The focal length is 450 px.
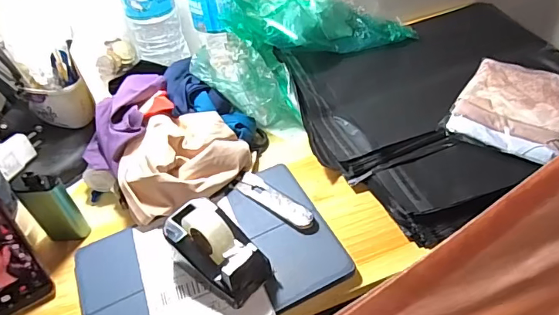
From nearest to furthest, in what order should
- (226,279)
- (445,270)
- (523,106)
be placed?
(445,270), (226,279), (523,106)

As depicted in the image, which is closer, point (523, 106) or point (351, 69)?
point (523, 106)

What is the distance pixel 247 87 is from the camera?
0.542m

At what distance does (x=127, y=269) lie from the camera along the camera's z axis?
44.3 cm

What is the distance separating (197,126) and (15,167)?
21.5cm

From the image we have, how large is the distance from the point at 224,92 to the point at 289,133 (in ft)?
0.333

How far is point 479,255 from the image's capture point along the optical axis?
212mm

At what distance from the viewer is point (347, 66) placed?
2.105 feet

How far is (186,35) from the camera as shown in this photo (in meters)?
0.589

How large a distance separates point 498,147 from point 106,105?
0.447 metres

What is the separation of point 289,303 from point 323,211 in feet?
0.381

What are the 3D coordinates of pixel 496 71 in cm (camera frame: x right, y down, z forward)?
(27.6, -10.9, 55.5)

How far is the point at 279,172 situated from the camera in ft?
1.690

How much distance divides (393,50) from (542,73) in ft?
0.683

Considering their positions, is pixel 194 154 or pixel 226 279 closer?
pixel 226 279

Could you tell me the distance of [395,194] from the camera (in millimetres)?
471

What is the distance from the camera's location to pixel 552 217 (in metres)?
0.212

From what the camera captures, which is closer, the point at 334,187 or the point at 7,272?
the point at 7,272

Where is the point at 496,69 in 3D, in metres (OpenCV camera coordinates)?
(0.277, -0.111, 0.556)

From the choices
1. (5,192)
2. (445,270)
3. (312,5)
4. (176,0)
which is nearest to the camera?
(445,270)

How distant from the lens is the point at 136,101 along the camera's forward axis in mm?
514

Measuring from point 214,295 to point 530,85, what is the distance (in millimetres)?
439

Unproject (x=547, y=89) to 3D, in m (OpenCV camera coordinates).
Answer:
(0.327, -0.083, 0.531)
